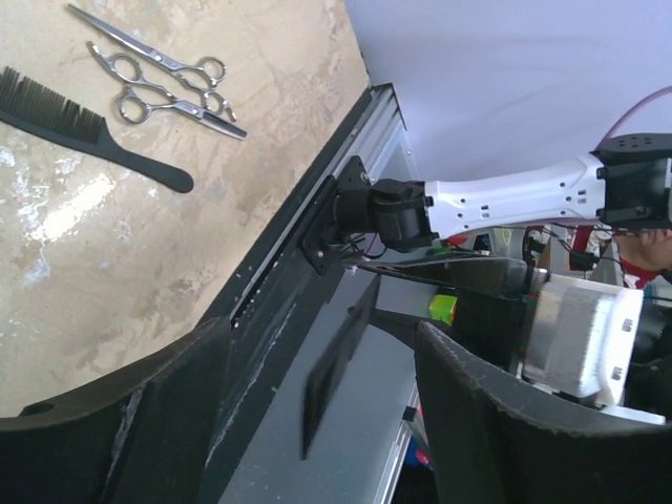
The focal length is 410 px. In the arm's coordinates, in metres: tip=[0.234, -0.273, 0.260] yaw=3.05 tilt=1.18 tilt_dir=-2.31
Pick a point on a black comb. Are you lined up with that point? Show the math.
Black comb: pixel (32, 107)
Spot straight below the gripper: (32, 285)
Offset right in the picture ~ 0.000 m
Offset up in the picture ~ 0.123 m
Picture right, in the arm's axes = (cos(yaw), sin(yaw)) = (cos(3.05), sin(3.05)) = (-0.996, 0.091)
Picture up, in the arm's axes = (-sin(yaw), cos(yaw)) = (-0.091, -0.996)
Move = offset right * picture right + offset up * picture up = 0.000 * (-0.996, 0.091) + 0.123 * (-0.091, -0.996) = (-0.011, -0.123) m
Target = tip + move = (0.234, -0.273) + (-0.011, -0.123) = (0.223, -0.396) m
Distance to move = sqrt((-0.011)**2 + (-0.123)**2) = 0.123 m
Lined up (within 0.02 m)? 0.123 >= 0.02, so no
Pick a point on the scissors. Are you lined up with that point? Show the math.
Scissors: pixel (185, 107)
Spot straight below the gripper: (32, 285)
Offset right in the picture ~ 0.120 m
Offset up in the picture ~ 0.158 m
Picture right, in the arm's axes = (cos(yaw), sin(yaw)) = (cos(3.05), sin(3.05)) = (-0.996, 0.091)
Picture up, in the arm's axes = (-sin(yaw), cos(yaw)) = (-0.091, -0.996)
Move = offset right * picture right + offset up * picture up = 0.120 * (-0.996, 0.091) + 0.158 * (-0.091, -0.996) = (-0.134, -0.146) m
Target = tip + move = (0.234, -0.273) + (-0.134, -0.146) = (0.100, -0.419) m
Distance to move = sqrt((-0.134)**2 + (-0.146)**2) = 0.198 m
Lined up (within 0.02 m)? 0.198 >= 0.02, so no
